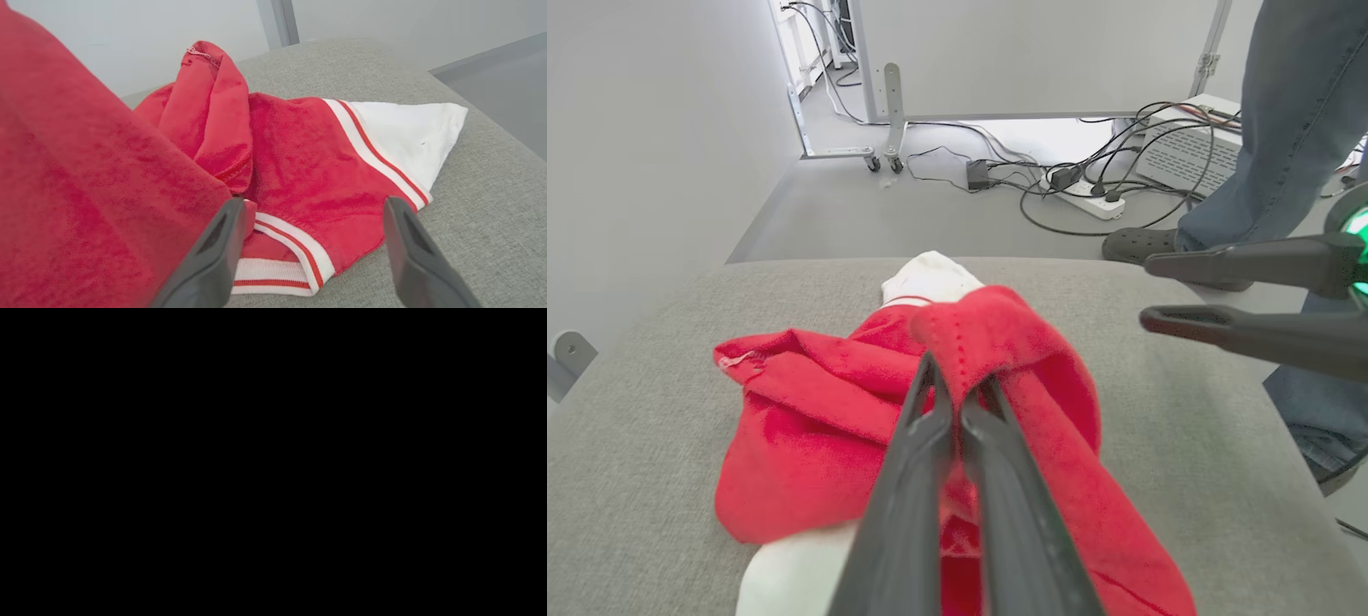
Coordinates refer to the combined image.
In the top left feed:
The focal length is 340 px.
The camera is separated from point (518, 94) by 80.5 cm.
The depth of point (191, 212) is 15.0 cm.
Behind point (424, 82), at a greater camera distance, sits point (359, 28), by 39.4 cm.
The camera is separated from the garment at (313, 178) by 23.1 cm.
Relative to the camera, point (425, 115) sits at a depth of 25.9 cm.
